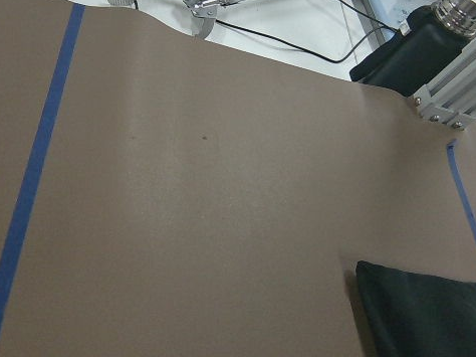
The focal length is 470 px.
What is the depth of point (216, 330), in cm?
29.9
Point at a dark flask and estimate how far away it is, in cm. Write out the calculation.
Pixel: (443, 27)
Endpoints: (406, 20), (447, 64)
Apparent size = √((447 − 406)² + (64 − 20)²) = 60 px
True size ≈ 6.4 cm
Distance = focal length × true size ÷ apparent size = 470 × 6.4 ÷ 60 = 50.1 cm
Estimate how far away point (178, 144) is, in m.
0.37
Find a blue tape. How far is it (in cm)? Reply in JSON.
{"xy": [1, 289], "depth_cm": 26.5}
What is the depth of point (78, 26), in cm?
40.1
